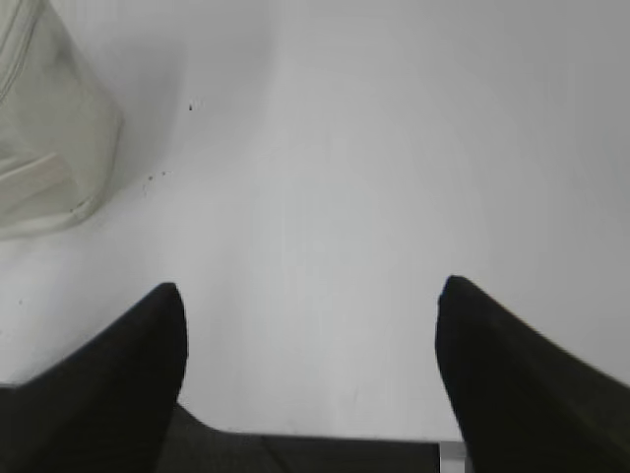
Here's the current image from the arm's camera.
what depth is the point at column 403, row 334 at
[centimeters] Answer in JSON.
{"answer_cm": 32.3}
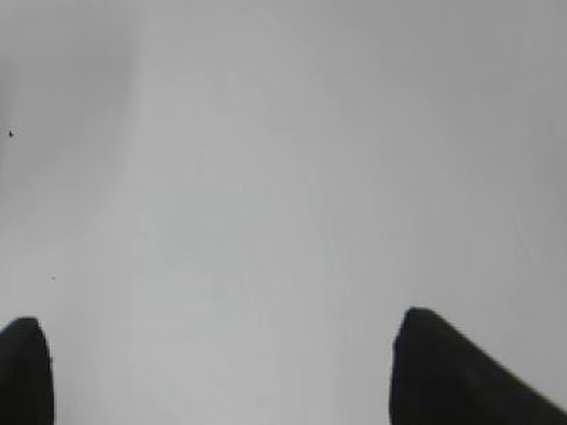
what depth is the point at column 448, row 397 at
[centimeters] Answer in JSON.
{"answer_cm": 9.7}
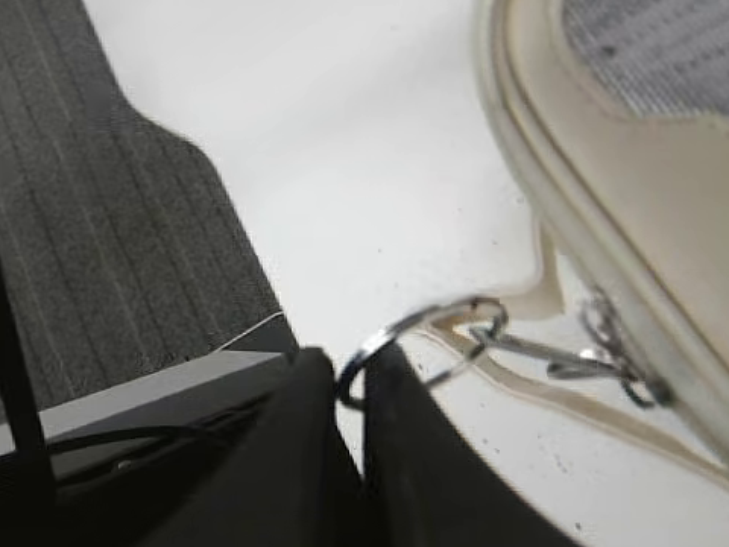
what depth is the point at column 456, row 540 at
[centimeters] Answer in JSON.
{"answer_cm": 7.0}
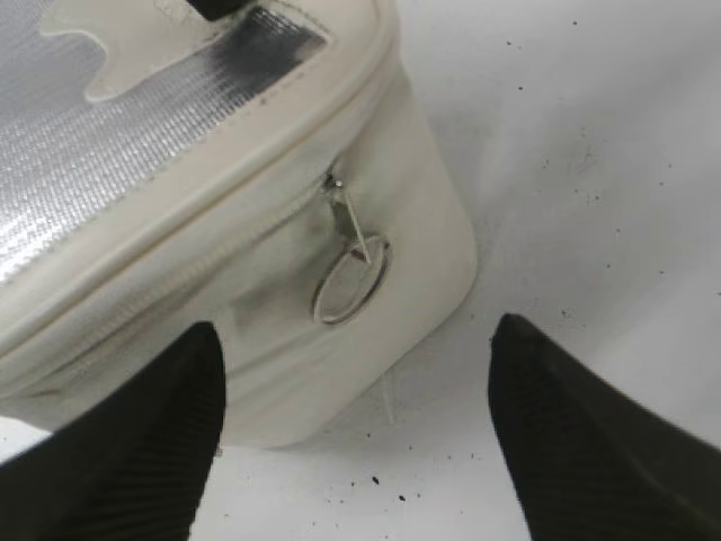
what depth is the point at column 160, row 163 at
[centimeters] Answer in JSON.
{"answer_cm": 11.8}
